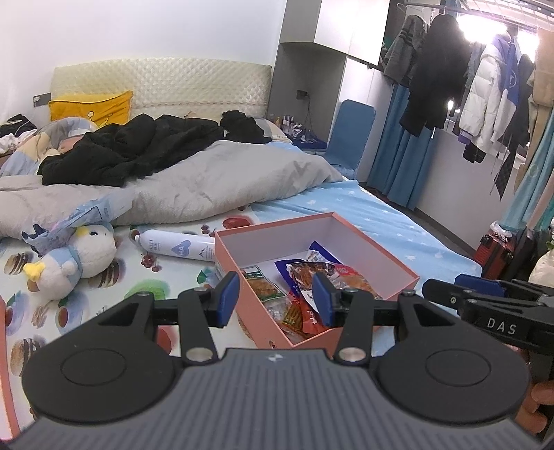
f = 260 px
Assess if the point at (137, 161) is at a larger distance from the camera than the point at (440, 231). no
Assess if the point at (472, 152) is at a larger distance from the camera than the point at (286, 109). no
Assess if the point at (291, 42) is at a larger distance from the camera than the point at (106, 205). yes
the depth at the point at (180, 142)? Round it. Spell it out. ninety-one centimetres
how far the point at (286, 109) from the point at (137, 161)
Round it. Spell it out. one hundred seventy-eight centimetres
